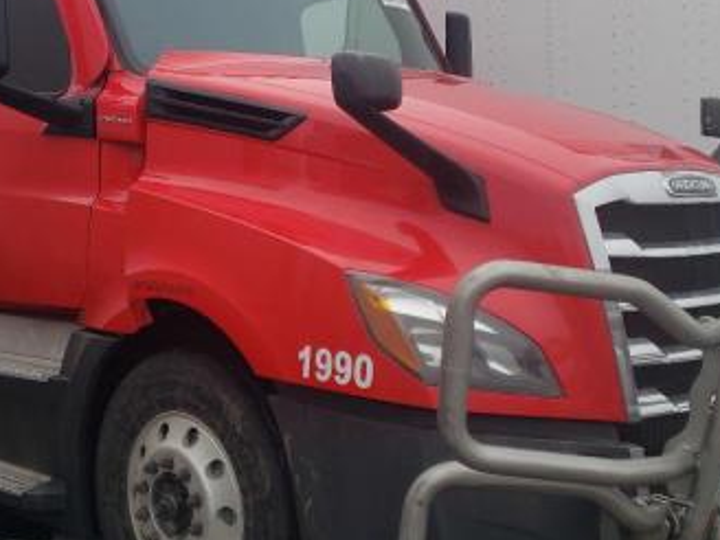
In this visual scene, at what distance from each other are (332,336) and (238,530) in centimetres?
73

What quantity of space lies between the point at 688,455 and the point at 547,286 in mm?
576

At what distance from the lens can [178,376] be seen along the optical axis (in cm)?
360

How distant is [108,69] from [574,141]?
1.60 meters

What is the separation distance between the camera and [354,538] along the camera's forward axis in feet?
10.3

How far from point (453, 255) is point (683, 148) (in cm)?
125

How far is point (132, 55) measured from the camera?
3982 millimetres

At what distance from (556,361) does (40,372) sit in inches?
77.9

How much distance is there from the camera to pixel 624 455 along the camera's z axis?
10.1 feet

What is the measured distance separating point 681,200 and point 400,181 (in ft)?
2.75

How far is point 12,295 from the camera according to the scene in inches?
170

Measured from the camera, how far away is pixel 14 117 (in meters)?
4.23

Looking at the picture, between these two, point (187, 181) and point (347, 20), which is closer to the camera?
point (187, 181)

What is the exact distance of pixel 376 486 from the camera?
121 inches

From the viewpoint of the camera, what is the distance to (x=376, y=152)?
10.9 ft

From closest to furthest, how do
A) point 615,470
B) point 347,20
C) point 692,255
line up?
1. point 615,470
2. point 692,255
3. point 347,20

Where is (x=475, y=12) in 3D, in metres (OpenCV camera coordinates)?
(0.70, -1.58, 7.09)

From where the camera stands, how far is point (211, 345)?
3638 millimetres

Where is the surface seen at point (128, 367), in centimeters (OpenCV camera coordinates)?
(-78, 33, 390)

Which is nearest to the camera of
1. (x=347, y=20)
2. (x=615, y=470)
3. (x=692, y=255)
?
(x=615, y=470)

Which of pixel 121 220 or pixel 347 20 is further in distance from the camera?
pixel 347 20

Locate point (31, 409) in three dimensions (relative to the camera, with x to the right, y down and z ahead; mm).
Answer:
(-1178, 502, 4149)

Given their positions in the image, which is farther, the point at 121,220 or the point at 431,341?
the point at 121,220
